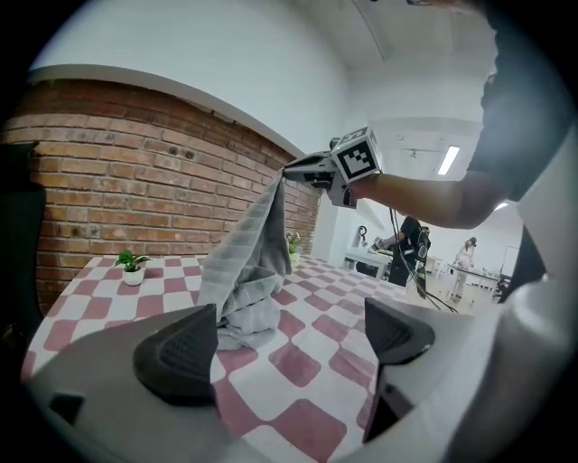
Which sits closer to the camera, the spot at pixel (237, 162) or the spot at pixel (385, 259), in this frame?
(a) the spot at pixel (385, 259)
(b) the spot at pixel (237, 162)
b
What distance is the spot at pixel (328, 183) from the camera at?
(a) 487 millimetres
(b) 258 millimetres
b
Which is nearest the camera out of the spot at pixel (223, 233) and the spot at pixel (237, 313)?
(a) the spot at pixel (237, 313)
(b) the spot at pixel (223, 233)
a
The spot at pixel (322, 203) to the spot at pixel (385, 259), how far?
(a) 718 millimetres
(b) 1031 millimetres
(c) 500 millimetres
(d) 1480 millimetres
b
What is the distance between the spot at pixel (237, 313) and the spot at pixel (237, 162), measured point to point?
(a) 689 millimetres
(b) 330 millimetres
a
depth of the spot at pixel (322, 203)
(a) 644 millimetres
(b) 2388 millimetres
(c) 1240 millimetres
c
